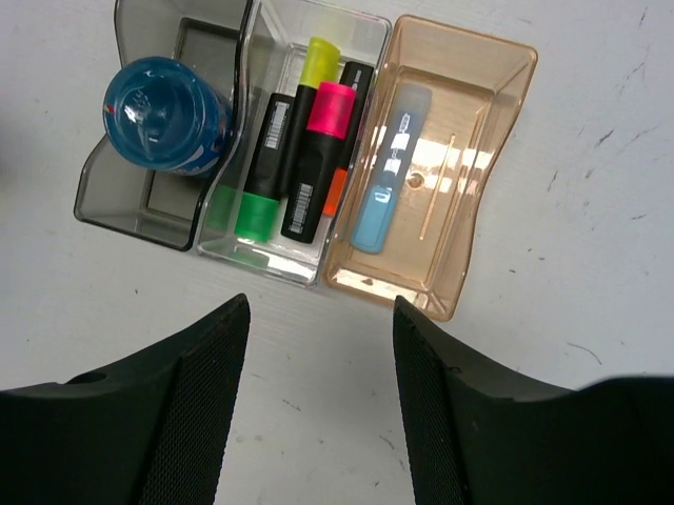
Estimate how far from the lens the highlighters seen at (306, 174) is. About 10.7 inches
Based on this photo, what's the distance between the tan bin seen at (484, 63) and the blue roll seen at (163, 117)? About 7.7 inches
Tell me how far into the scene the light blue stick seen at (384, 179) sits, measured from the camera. About 11.1 inches
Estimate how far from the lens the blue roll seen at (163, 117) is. About 9.1 inches
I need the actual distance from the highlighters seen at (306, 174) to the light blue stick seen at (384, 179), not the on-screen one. About 2.1 inches
